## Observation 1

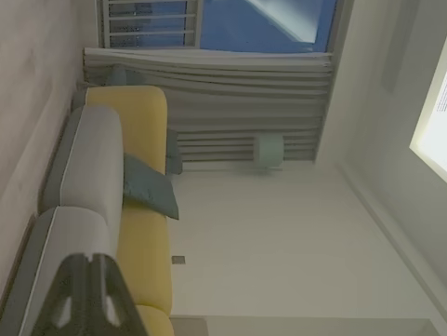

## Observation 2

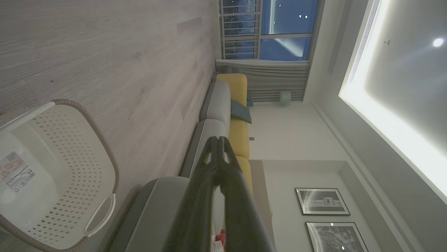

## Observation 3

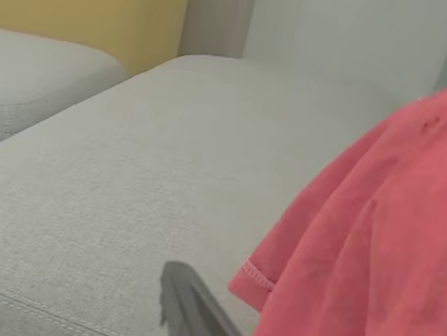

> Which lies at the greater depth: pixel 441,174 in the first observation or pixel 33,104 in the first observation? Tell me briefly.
The farther one is pixel 441,174 in the first observation.
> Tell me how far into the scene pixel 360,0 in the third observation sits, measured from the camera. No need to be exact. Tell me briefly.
The camera is 1.7 m from pixel 360,0 in the third observation.
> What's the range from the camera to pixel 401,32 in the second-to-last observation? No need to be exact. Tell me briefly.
2.5 m from the camera.
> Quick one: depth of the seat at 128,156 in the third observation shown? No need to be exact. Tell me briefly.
0.6 m or so.
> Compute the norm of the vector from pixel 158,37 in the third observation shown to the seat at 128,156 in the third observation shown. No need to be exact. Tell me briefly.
roughly 0.9 m
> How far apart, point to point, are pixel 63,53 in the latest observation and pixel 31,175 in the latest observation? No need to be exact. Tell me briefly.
That's roughly 0.7 m.
